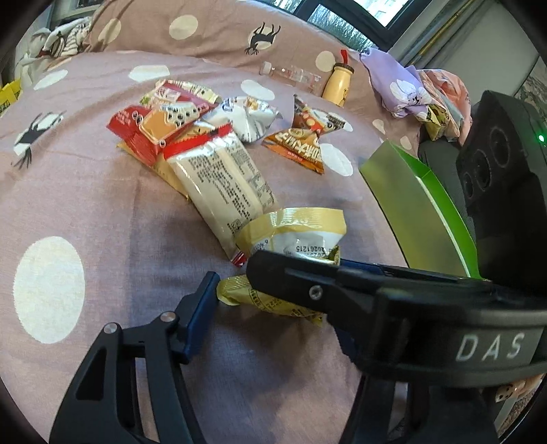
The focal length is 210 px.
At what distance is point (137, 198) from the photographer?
128 millimetres

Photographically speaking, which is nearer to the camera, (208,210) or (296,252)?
(296,252)

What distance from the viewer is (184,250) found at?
127 millimetres

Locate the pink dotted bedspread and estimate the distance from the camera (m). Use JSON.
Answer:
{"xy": [103, 212], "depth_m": 0.109}

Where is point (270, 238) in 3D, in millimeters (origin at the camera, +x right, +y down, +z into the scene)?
(-2, 8, 107)

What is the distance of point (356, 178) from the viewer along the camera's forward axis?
288 mm

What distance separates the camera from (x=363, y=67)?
1.573ft

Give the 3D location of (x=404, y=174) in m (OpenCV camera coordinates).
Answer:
(0.173, -0.065, 0.235)

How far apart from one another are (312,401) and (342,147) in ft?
1.141

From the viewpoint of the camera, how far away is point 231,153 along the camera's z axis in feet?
0.494

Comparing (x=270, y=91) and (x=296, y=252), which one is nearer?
(x=296, y=252)

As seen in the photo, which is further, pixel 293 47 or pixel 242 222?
pixel 293 47

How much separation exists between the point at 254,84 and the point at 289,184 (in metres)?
0.254

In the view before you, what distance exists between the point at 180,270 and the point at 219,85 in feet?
0.953

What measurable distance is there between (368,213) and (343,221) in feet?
0.501

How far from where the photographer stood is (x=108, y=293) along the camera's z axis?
88 millimetres

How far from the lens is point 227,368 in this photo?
0.096 metres

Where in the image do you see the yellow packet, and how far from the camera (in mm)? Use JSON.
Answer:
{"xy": [294, 236], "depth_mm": 105}

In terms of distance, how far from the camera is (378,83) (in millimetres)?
491

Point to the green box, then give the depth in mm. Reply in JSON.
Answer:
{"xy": [417, 212], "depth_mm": 215}
